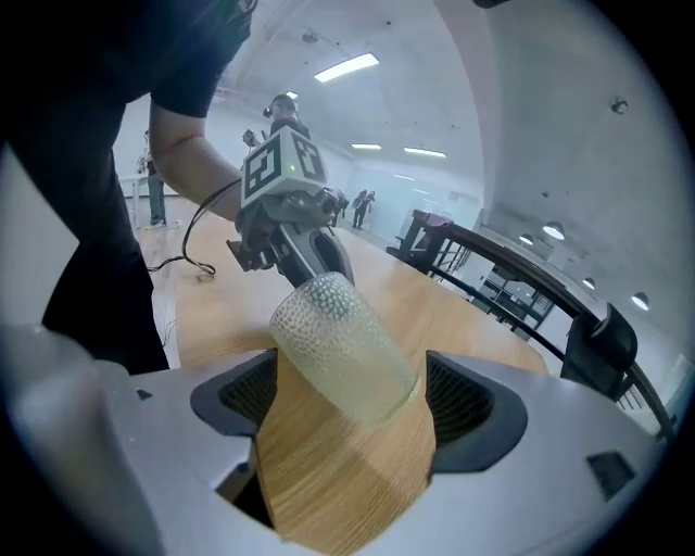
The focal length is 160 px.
Give me the depth of the cup at column 342, row 348. In cm, please. Roughly is fine. Format: JSON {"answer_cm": 11}
Give me the depth of the surface at column 460, row 194. In cm, please. Roughly is fine. Format: JSON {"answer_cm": 382}
Give me the depth of the surface at column 412, row 192. In cm, please. Roughly is fine. Format: JSON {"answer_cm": 467}
Give me the depth of the surface at column 432, row 342. In cm, please. Roughly is fine. Format: JSON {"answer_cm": 30}
Give me the depth of the surface at column 321, row 366. In cm, please. Roughly is fine. Format: JSON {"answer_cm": 11}
